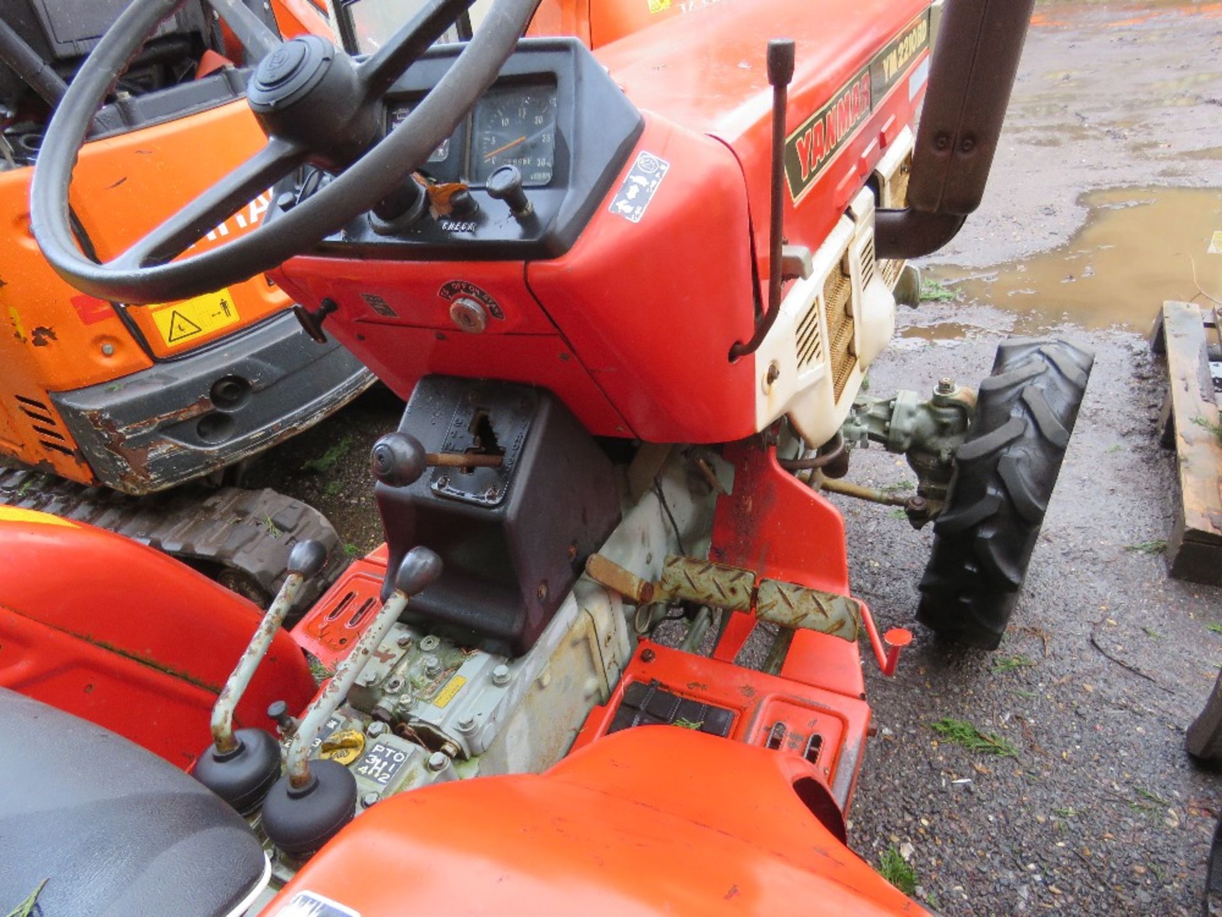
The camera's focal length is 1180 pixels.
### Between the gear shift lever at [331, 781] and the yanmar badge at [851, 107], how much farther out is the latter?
53.1 centimeters farther.

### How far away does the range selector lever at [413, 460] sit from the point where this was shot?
It's roughly 103.9 centimeters from the lens.

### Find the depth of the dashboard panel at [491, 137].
The camera is 102.0 centimeters from the dashboard panel at [491, 137].

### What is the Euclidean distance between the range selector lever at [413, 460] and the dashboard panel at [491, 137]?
Approximately 28.9 centimeters.

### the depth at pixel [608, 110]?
98.5 centimeters from the camera.

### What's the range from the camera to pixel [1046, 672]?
Depth: 173.3 centimeters.

